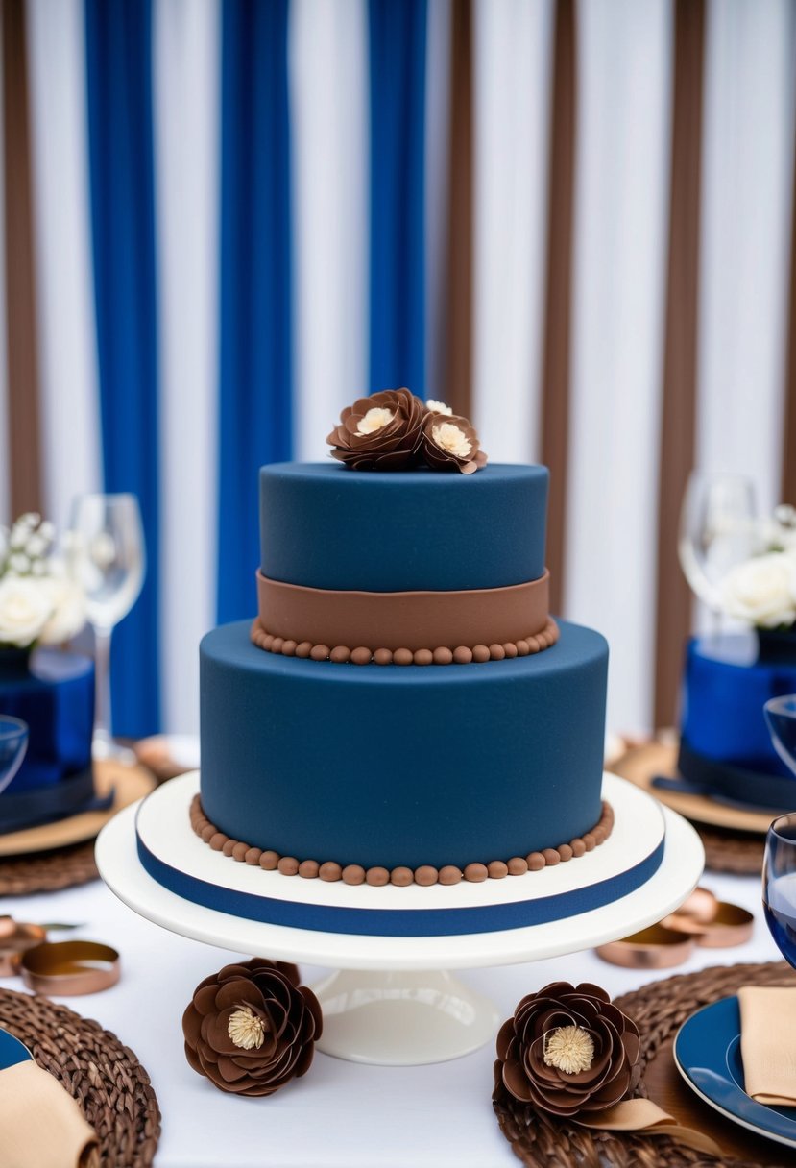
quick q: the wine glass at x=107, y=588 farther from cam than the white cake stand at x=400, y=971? yes
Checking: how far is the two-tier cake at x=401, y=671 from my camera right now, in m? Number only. 0.936
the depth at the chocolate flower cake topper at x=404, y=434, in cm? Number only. 97.6
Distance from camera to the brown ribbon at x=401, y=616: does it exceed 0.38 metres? yes
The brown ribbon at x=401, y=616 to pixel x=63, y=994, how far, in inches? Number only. 11.5
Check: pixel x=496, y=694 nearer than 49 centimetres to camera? no
